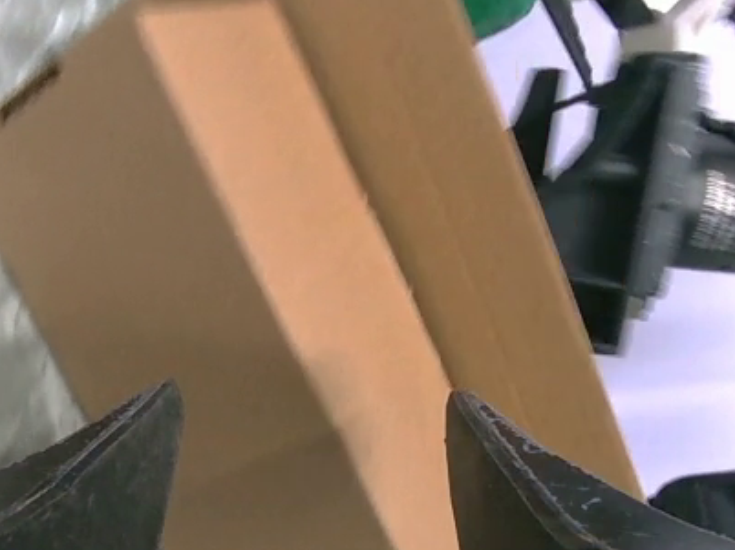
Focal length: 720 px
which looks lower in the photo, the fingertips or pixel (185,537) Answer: Pixel (185,537).
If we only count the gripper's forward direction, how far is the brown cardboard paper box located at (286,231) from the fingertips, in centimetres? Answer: About 4.5cm.
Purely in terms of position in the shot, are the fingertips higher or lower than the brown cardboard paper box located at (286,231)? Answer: Lower.
